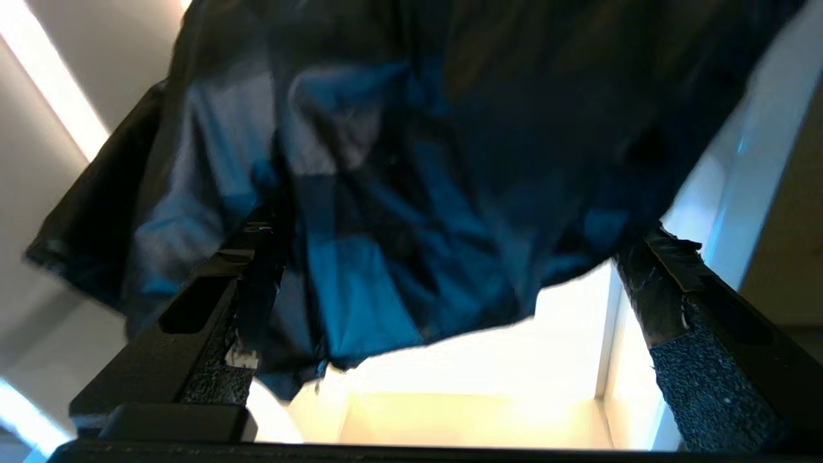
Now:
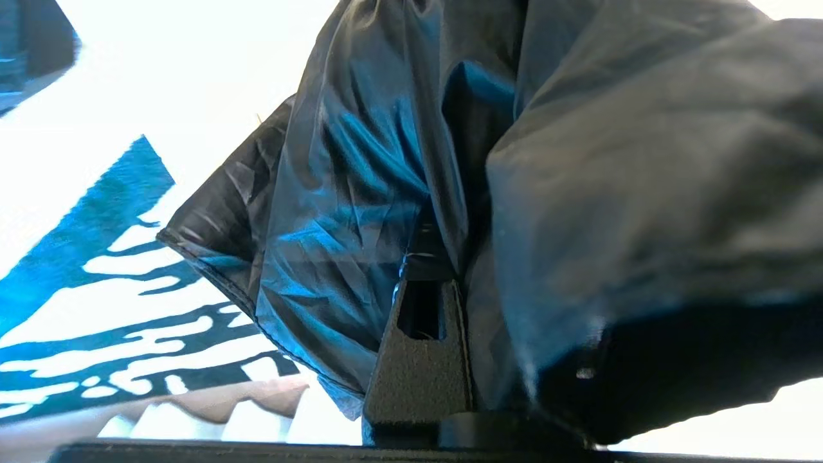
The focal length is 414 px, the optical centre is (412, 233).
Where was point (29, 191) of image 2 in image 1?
out of view
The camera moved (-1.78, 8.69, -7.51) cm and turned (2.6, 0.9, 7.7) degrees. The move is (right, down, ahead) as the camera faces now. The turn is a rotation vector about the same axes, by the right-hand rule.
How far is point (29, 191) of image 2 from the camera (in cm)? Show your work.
Same point in image 1: out of view, so can't triangulate
Depth ≈ 61.7 cm
